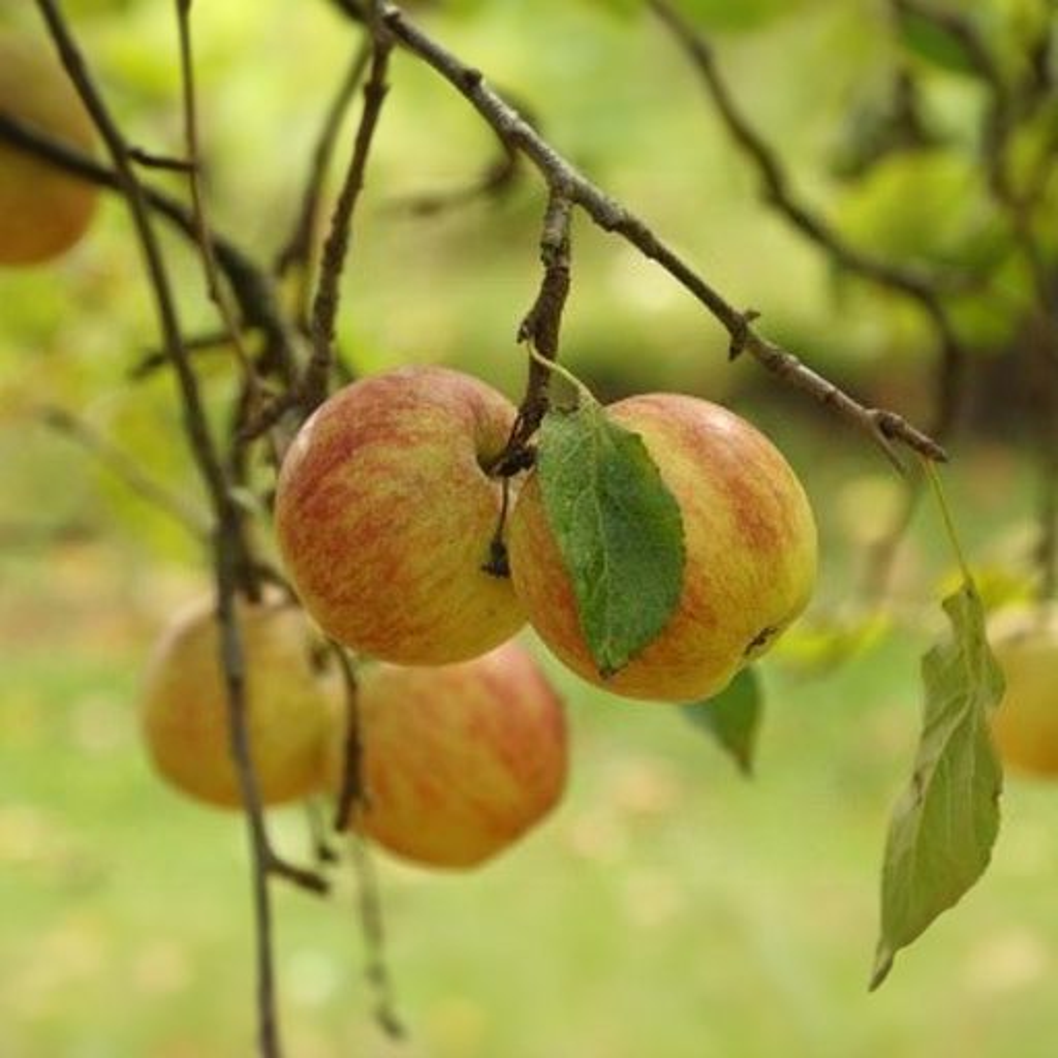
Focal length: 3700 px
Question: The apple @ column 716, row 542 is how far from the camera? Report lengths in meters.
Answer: around 0.777 meters

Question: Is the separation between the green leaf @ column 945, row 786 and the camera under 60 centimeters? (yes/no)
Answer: no

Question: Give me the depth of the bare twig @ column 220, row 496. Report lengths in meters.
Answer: around 1.002 meters

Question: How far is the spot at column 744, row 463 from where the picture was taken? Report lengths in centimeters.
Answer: around 77.4 centimeters

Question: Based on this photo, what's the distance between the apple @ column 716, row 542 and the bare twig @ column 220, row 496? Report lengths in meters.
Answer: around 0.256 meters

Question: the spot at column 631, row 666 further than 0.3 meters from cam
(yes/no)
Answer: yes

